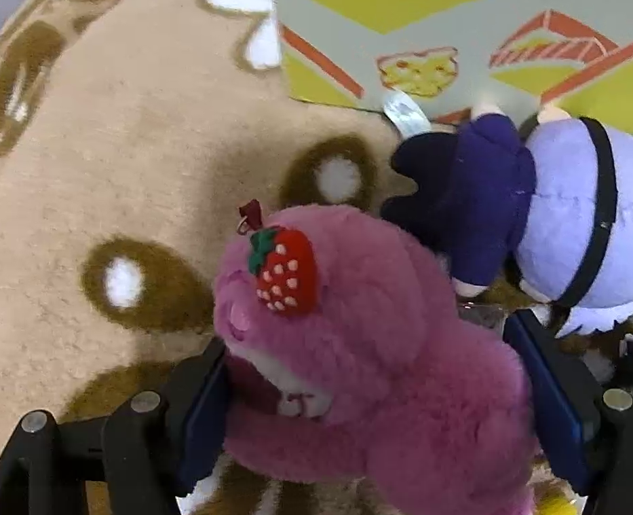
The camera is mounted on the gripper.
Let me know the depth of the point at column 39, row 135.
[A] 6.3 centimetres
[B] 17.8 centimetres
[C] 3.7 centimetres
[D] 10.6 centimetres
B

how far away is the pink plush bear at column 366, row 375 from the camera in this shot
[A] 12.3 centimetres
[B] 5.6 centimetres
[C] 8.3 centimetres
C

Distance of the point at column 169, row 63 from the lens?
[A] 27.7 centimetres
[B] 11.2 centimetres
[C] 7.1 centimetres
[D] 17.6 centimetres
D

please estimate depth for the point at column 128, row 369
[A] 41.6 centimetres
[B] 8.2 centimetres
[C] 14.1 centimetres
[D] 24.2 centimetres
C

What's the distance from my viewpoint to the point at column 575, row 331?
[A] 13.0 centimetres
[B] 44.0 centimetres
[C] 23.9 centimetres
[D] 7.0 centimetres
A

What is the depth value of the purple-and-lilac plush doll at column 556, row 219?
[A] 24.4 centimetres
[B] 7.2 centimetres
[C] 16.2 centimetres
[D] 10.8 centimetres
D

